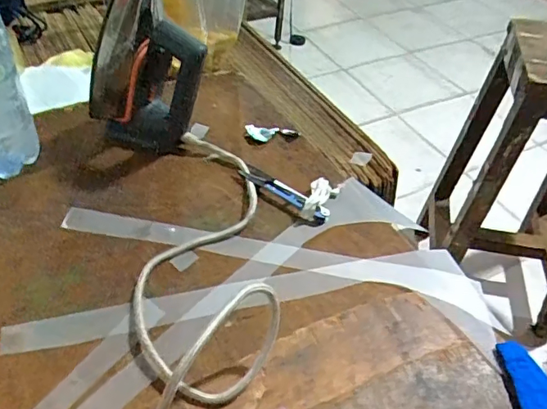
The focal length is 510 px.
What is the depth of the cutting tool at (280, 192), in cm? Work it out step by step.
Edges: (240, 170), (326, 219)
Physical size parallel to the image plane: about 11.2 cm
Size in the image = sqrt((326 - 240)^2 + (219 - 170)^2) = 99 px
Depth = focal length * physical size / size in the image = 510 * 11.2 / 99 = 57.7 cm
